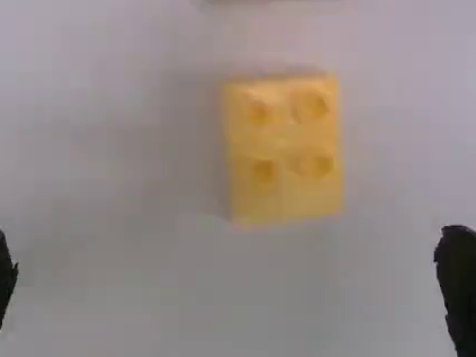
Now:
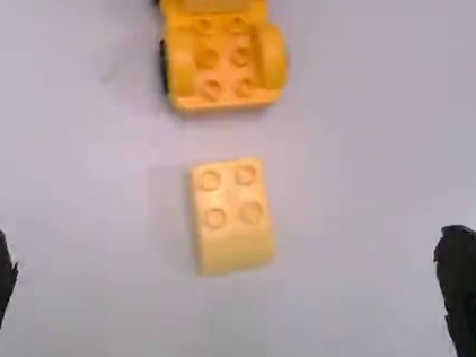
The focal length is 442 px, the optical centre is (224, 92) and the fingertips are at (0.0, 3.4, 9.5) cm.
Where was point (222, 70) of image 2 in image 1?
out of view
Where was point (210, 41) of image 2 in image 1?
out of view
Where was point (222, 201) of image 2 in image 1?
[272, 142]
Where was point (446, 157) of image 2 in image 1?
out of view
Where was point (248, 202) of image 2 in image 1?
[310, 147]
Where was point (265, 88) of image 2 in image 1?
out of view
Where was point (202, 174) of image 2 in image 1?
[243, 100]
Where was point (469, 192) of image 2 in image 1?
out of view
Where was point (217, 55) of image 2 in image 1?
out of view
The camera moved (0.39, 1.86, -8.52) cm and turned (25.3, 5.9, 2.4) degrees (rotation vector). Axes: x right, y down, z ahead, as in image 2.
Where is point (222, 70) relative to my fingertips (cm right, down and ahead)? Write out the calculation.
Same point in image 1: out of view, so can't triangulate
Estimated depth: about 21.0 cm
Right of the camera = (x - centre x) * depth / focal length = (222 - 224) * 21.0 / 442 = -0.1 cm
Down from the camera = (y - centre y) * depth / focal length = (70 - 92) * 21.0 / 442 = -1.0 cm
From the fingertips = (right, down, depth) - fingertips = (-0.1, -1.0, 21.0) - (0.0, 3.4, 9.5) = (-0.1, -4.4, 11.5) cm
Between the fingers? no
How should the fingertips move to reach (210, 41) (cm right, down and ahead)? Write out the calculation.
Same point in image 1: out of view, so can't triangulate
Estimated depth: about 21.4 cm
Right of the camera = (x - centre x) * depth / focal length = (210 - 224) * 21.4 / 442 = -0.7 cm
Down from the camera = (y - centre y) * depth / focal length = (41 - 92) * 21.4 / 442 = -2.5 cm
From the fingertips = (right, down, depth) - fingertips = (-0.7, -2.5, 21.4) - (0.0, 3.4, 9.5) = (-0.7, -5.9, 11.9) cm
Between the fingers? no
